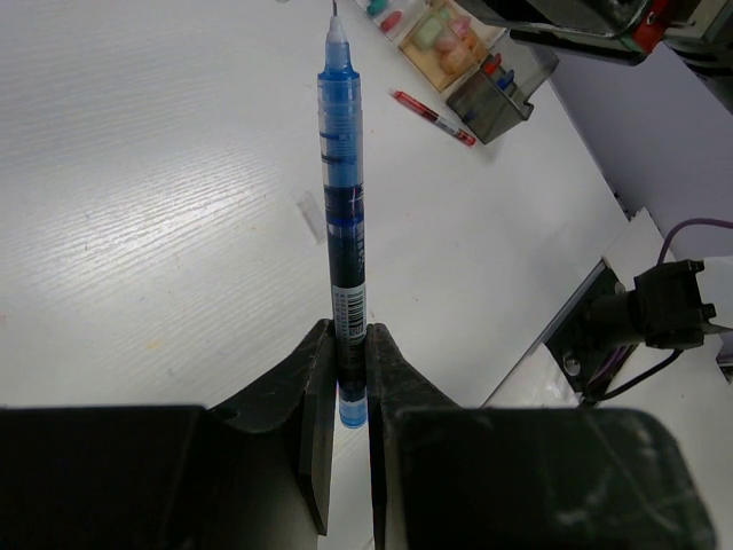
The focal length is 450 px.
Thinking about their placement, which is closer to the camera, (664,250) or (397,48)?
(397,48)

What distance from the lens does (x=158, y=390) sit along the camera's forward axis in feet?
0.943

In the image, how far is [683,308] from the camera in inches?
17.22

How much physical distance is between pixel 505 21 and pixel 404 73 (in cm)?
41.3

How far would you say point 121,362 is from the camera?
280 millimetres

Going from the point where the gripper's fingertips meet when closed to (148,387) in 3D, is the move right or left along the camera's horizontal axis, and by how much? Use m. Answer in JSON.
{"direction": "left", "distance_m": 0.136}

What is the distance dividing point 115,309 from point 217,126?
16.5cm

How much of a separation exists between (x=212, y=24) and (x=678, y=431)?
0.740 meters

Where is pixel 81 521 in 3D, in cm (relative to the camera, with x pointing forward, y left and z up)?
(2.9, 1.9, -1.6)

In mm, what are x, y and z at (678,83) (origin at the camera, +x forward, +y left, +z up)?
(622, -433, 278)

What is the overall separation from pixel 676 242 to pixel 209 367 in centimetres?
75.1

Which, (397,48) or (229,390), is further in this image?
(397,48)

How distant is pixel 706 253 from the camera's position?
2.308 feet

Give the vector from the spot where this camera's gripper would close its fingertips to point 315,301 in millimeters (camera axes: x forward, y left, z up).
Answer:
(216, 38, 0)

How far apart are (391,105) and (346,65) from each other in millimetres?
409

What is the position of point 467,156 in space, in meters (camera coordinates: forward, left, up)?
(0.521, -0.114, 0.146)

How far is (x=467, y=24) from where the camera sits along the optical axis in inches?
21.24

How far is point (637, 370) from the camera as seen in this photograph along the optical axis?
1.949ft

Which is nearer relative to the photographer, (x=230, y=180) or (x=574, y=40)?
(x=574, y=40)

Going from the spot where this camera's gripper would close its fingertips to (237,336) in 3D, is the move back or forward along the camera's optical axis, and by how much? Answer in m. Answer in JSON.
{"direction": "forward", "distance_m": 0.174}

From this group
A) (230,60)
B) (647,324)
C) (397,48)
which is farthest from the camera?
(397,48)

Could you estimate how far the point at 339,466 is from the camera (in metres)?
0.339

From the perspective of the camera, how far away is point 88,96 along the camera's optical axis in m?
0.311

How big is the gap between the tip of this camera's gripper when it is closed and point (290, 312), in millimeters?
209

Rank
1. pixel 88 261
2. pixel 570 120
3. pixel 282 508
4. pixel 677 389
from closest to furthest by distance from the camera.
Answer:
1. pixel 282 508
2. pixel 88 261
3. pixel 677 389
4. pixel 570 120

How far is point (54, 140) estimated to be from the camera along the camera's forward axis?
11.51 inches

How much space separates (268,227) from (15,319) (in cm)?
17.4
